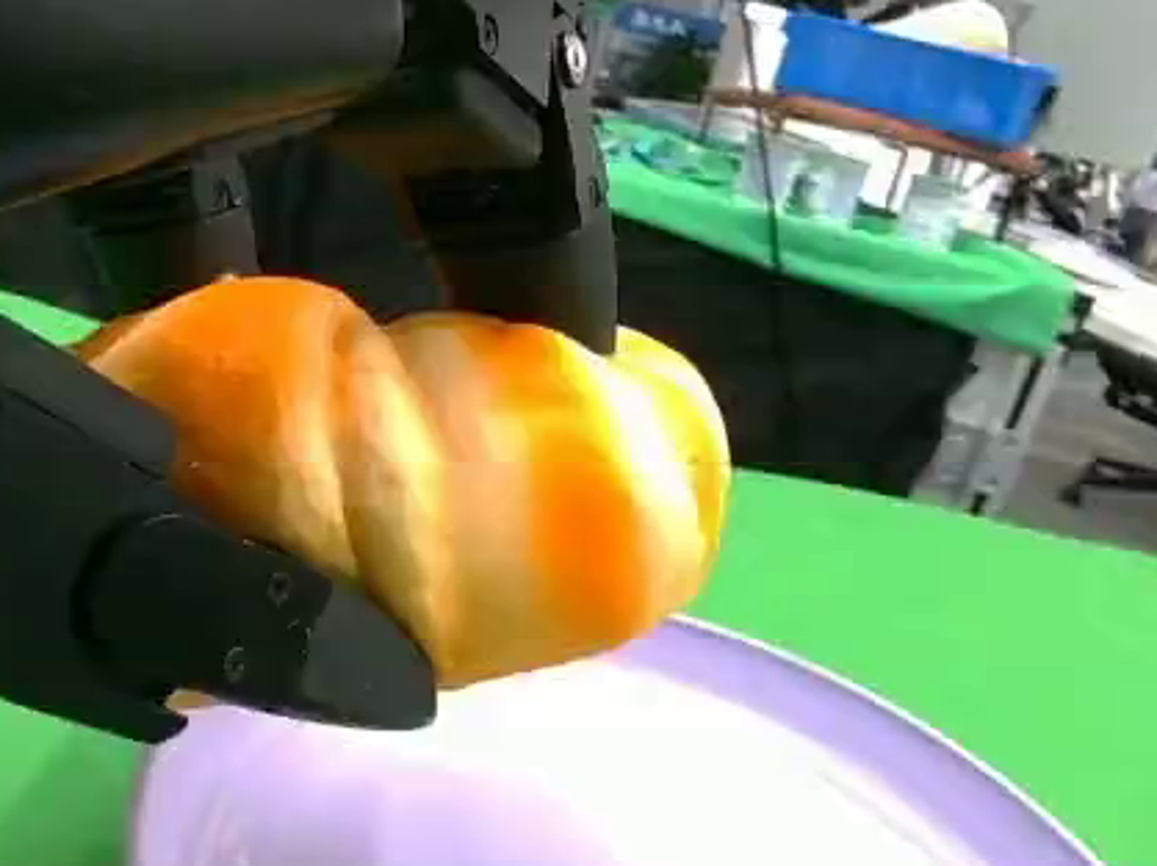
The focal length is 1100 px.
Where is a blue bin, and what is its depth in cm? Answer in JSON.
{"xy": [984, 98], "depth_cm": 95.2}
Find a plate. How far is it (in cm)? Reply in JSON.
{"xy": [676, 836], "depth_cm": 23.3}
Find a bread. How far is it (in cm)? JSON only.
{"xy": [541, 441], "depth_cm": 13.1}
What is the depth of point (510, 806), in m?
0.233
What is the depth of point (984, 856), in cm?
23.3
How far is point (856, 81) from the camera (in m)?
1.002
